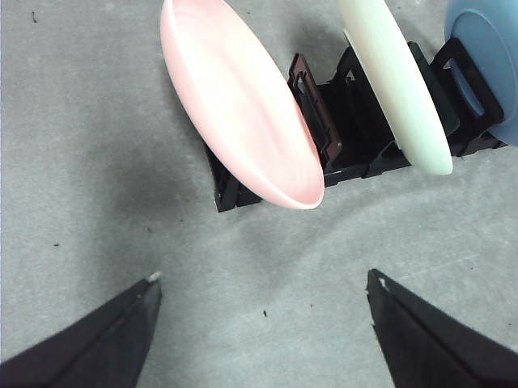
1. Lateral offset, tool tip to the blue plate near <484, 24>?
20.8 centimeters to the right
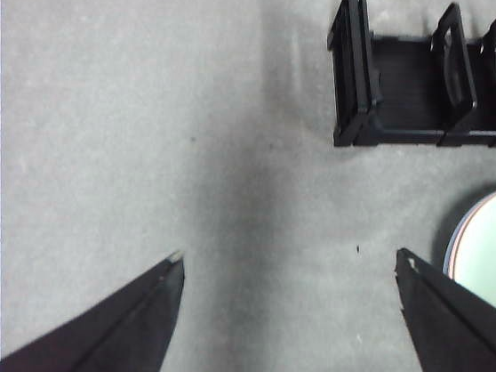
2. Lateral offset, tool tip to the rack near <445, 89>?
15.3 centimeters to the right
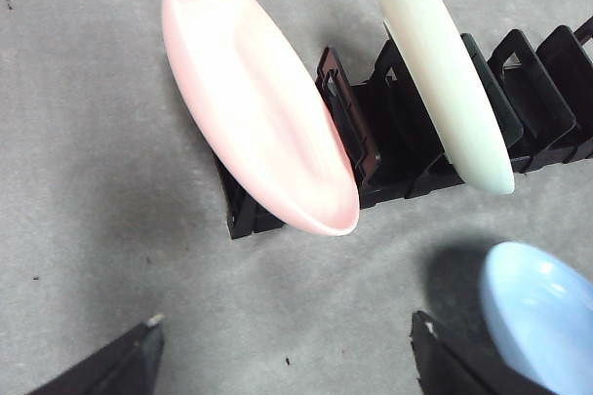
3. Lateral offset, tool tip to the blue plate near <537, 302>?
19.9 centimeters to the right
